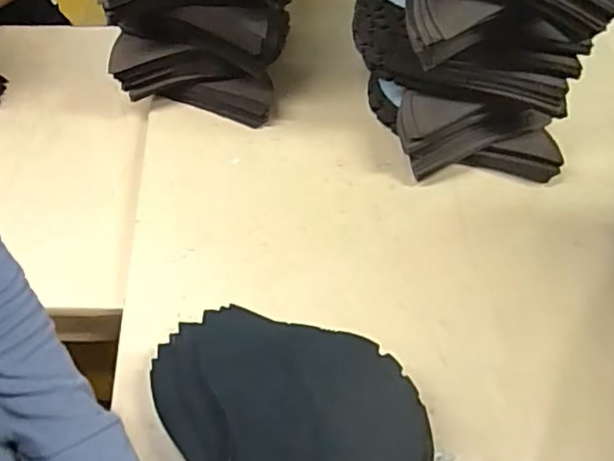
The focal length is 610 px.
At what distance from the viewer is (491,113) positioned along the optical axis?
0.800 m

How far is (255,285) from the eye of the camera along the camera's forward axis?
0.784m

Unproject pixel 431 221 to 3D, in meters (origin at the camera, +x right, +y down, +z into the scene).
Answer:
(0.155, -0.018, 0.840)

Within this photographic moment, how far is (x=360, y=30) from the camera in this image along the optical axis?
767 mm

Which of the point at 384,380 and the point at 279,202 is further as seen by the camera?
the point at 279,202

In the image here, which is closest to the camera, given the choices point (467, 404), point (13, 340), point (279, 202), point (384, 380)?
point (13, 340)

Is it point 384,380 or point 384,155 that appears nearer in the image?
point 384,380

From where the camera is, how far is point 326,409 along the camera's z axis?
0.622m

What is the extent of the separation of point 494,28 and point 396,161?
0.231 m

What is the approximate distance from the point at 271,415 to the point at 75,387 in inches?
9.73

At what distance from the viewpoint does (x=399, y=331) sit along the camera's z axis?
77.4 cm

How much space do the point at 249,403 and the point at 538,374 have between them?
0.335m

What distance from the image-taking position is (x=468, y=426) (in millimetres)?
726

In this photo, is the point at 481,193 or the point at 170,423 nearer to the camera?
the point at 170,423

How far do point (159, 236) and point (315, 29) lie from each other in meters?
0.450

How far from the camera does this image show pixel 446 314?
2.595 feet

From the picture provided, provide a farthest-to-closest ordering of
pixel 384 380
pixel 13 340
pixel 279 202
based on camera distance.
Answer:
pixel 279 202 > pixel 384 380 > pixel 13 340

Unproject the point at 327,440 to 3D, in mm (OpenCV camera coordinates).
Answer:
(13, 184, 612)

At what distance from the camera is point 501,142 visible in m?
0.840

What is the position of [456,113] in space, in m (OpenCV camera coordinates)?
(0.184, -0.152, 0.794)

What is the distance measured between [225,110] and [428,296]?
0.366 metres

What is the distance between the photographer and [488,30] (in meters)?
0.703

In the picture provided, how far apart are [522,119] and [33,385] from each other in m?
0.683
